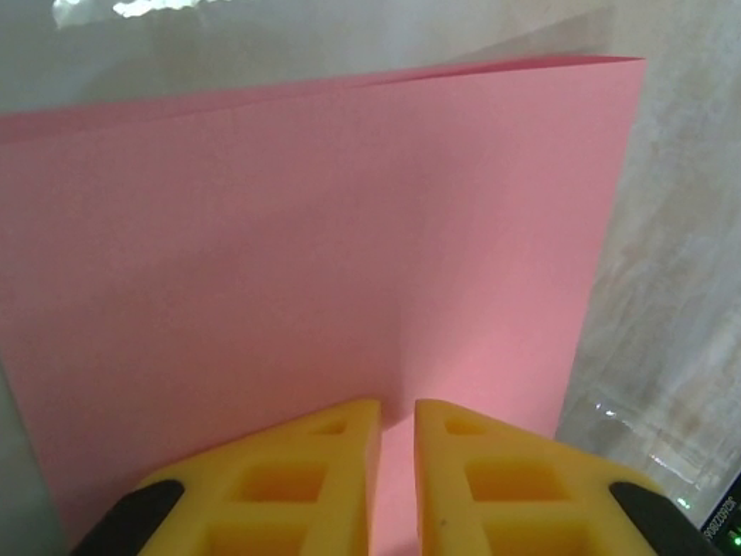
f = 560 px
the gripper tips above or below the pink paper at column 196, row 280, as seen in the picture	below
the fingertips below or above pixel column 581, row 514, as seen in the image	above
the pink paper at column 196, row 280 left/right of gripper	left
